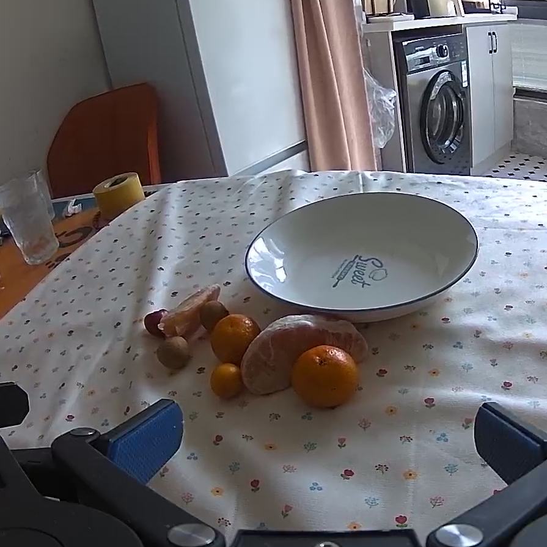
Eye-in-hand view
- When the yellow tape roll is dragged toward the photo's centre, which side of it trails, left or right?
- left
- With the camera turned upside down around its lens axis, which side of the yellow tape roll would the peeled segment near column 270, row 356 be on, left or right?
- left
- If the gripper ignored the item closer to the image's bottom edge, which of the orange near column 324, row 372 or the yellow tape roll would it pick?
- the yellow tape roll
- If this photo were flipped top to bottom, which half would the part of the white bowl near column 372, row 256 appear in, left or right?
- right
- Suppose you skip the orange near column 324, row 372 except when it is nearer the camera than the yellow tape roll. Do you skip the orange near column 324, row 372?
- no
